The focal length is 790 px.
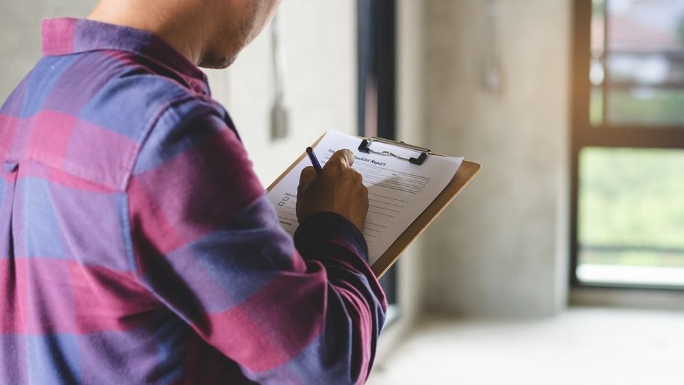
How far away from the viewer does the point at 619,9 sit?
3.46m

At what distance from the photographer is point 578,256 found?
3660 mm

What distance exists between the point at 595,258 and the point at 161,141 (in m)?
3.35

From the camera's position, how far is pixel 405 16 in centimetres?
319

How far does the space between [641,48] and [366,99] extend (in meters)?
1.34

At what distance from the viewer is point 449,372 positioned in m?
2.88

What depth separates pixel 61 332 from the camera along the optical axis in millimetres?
672

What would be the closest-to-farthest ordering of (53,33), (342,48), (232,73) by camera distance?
(53,33), (232,73), (342,48)

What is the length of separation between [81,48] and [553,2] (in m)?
2.96

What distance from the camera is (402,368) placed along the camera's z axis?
9.63ft

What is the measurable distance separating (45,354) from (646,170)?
10.7ft

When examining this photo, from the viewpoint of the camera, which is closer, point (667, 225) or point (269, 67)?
point (269, 67)

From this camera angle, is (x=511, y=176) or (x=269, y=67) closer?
(x=269, y=67)

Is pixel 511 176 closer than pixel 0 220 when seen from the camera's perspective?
No

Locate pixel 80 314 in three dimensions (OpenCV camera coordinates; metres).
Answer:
(-0.22, 0.10, 0.66)

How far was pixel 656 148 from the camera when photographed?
11.5 ft

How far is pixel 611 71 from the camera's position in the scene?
3.52m

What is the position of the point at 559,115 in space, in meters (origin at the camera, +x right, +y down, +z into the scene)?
(0.93, -0.33, 3.40)

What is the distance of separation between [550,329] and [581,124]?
0.93m

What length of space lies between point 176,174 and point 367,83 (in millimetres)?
2509

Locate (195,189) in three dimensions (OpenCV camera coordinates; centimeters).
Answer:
(-11, 0, 59)

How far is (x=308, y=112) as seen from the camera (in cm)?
234

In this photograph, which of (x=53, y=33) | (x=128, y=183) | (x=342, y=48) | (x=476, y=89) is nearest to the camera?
(x=128, y=183)
